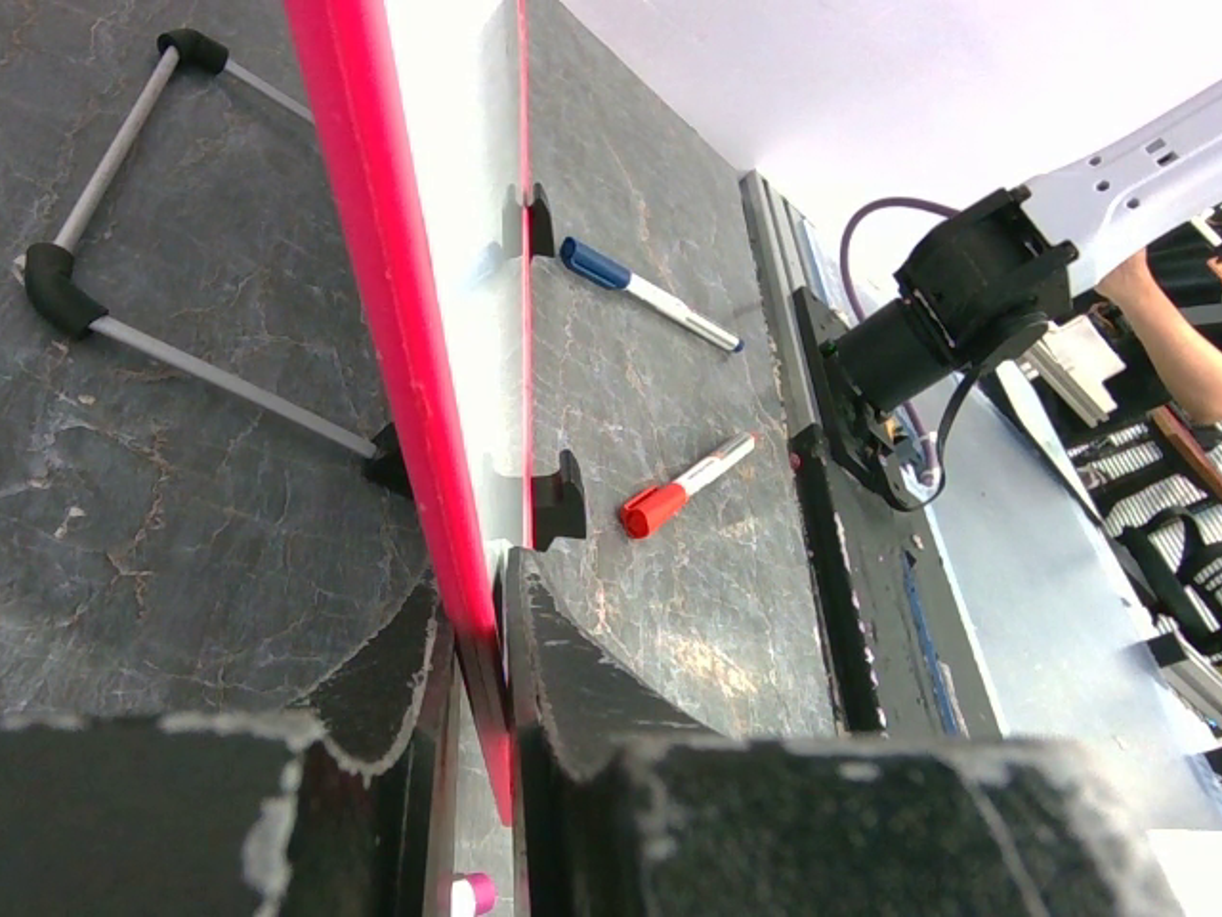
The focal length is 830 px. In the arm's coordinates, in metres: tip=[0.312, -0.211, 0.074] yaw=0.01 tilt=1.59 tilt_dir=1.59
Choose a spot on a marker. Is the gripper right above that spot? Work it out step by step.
Marker: at (587, 262)
Going straight down, the gripper lands at: (312, 706)
Offset right in the picture ≈ 0.110 m
Offset up in the picture ≈ 0.260 m
Picture right, in the arm's axes = (cos(yaw), sin(yaw)) = (cos(0.01), sin(0.01)) = (1.000, 0.010)
Picture up, in the arm's axes = (-sin(yaw), cos(yaw)) = (-0.010, 1.000)
Move = offset right · picture right + offset up · picture up = 0.110 · (1.000, 0.010) + 0.260 · (-0.010, 1.000) = (0.107, 0.261) m
New position = tip + move = (0.312, -0.211) + (0.107, 0.261) = (0.419, 0.050) m
Length of the move = √(0.107² + 0.261²) = 0.282 m
Lined up (within 0.02 m)? 0.282 ≥ 0.02, so no
